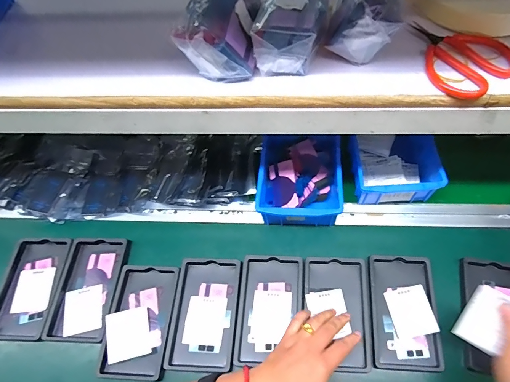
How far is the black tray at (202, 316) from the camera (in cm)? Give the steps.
Endpoints: (208, 259), (196, 372)
True size ~ 17.0 cm
Size in the image = sqrt((208 - 196)**2 + (372 - 259)**2) = 114 px
Focal length ~ 300 px
Distance = focal length * true size / size in the image = 300 * 17.0 / 114 = 44.7 cm
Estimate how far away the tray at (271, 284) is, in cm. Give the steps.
Endpoints: (271, 256), (259, 363)
True size ~ 16.0 cm
Size in the image = sqrt((271 - 259)**2 + (363 - 256)**2) = 108 px
Distance = focal length * true size / size in the image = 300 * 16.0 / 108 = 44.4 cm
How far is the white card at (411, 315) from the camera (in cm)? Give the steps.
Endpoints: (402, 287), (419, 336)
True size ~ 7.7 cm
Size in the image = sqrt((419 - 402)**2 + (336 - 287)**2) = 52 px
Distance = focal length * true size / size in the image = 300 * 7.7 / 52 = 44.4 cm
